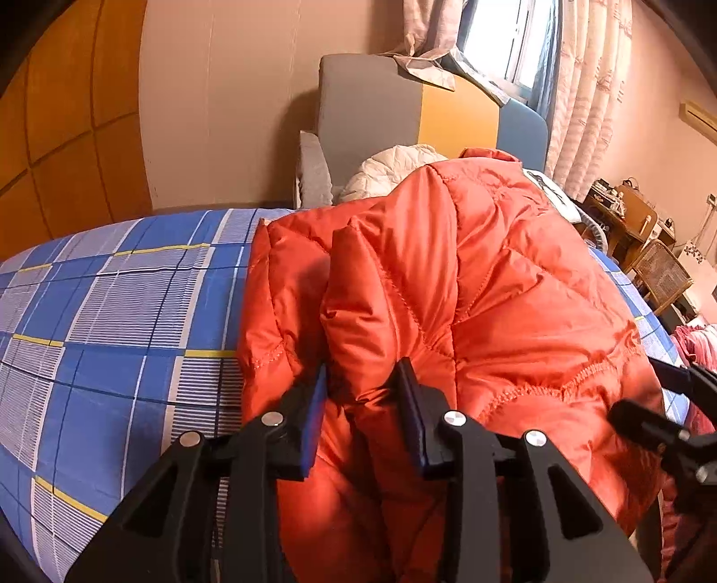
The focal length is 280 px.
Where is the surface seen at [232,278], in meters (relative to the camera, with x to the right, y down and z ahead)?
(-0.133, -0.024, 0.271)

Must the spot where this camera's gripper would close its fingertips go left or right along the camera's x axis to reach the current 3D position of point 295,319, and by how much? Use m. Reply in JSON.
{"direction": "left", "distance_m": 0.029}

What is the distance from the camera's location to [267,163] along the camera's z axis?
1185 mm

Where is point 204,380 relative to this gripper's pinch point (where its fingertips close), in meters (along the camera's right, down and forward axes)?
(-0.121, 0.028, 0.059)

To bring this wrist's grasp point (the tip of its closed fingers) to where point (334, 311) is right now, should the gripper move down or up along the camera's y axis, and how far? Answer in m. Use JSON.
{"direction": "up", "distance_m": 0.031}

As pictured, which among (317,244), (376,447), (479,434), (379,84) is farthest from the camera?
(379,84)

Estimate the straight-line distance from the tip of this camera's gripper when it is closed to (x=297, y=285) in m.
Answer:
0.05

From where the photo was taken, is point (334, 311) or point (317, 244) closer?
point (334, 311)

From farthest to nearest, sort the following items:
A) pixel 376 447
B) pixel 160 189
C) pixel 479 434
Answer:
1. pixel 160 189
2. pixel 376 447
3. pixel 479 434

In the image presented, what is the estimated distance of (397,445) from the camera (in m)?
0.09

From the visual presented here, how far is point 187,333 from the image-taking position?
216 millimetres

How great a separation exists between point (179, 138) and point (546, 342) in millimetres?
1535

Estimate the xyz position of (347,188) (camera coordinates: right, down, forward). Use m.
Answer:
(-0.030, -0.309, 0.715)

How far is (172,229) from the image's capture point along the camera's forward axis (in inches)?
12.80

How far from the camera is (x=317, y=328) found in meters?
0.12

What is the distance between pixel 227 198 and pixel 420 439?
1.51m

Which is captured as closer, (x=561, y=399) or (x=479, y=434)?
(x=479, y=434)

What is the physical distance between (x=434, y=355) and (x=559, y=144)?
164.8 cm

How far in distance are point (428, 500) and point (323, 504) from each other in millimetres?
41

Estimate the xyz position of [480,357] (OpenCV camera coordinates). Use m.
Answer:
(0.055, 0.025, 0.115)

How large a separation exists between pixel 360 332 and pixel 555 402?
3.76 inches

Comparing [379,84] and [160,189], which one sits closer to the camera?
[379,84]

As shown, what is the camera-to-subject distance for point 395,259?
11.5 centimetres

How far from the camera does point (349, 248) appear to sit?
11.1 cm

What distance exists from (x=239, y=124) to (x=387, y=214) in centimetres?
132.1

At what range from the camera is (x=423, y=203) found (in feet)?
0.40

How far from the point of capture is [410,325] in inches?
4.66
